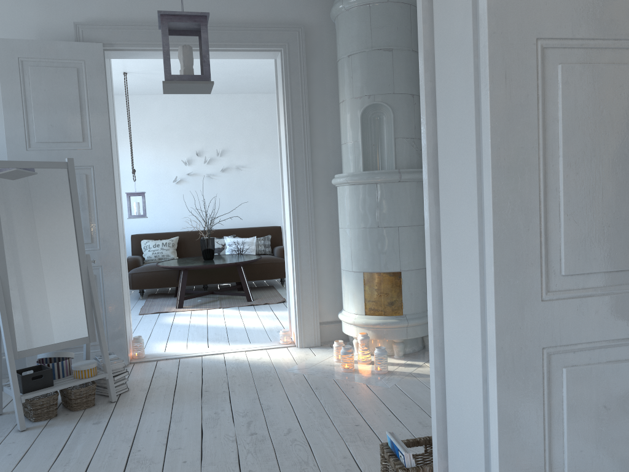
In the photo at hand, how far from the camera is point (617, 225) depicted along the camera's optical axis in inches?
51.7

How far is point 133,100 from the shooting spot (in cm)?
776

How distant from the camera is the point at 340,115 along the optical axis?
4076 mm

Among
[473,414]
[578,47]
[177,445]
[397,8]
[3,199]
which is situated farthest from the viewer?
[397,8]

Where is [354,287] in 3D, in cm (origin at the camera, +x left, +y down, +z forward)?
(-29, 30, 398)

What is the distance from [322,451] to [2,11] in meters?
3.64

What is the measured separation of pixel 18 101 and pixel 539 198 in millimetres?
3615

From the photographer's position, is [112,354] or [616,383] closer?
[616,383]

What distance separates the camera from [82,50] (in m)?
3.82

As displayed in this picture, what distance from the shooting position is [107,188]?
3.92m

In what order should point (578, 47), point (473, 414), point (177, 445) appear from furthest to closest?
point (177, 445) > point (473, 414) > point (578, 47)

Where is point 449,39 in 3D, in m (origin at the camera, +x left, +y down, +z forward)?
(-0.35, -0.54, 1.42)

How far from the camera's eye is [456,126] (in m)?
1.41

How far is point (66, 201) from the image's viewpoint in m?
3.31

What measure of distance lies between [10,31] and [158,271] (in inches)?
146

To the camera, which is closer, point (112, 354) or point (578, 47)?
point (578, 47)

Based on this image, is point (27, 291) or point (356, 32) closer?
point (27, 291)

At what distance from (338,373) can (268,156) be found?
16.8 feet

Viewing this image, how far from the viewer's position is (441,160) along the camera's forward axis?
4.96ft

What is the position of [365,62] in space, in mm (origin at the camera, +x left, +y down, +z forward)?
(-359, -1281, 3814)

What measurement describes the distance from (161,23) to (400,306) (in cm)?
240

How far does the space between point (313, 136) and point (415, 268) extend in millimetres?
1324

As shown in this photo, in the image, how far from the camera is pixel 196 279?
23.4 feet
